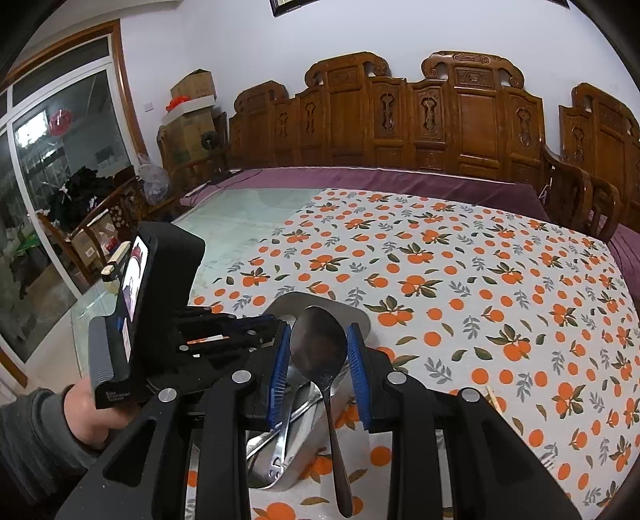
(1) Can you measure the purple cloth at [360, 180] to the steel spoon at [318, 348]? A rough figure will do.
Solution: 104 cm.
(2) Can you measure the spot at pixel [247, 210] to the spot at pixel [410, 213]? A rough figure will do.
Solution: 47 cm.
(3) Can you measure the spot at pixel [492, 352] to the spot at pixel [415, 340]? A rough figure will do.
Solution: 10 cm.
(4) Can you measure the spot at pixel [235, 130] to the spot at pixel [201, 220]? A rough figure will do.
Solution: 134 cm.
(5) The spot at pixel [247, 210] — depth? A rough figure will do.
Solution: 71 cm.
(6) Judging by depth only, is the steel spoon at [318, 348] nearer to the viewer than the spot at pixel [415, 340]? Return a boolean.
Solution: True
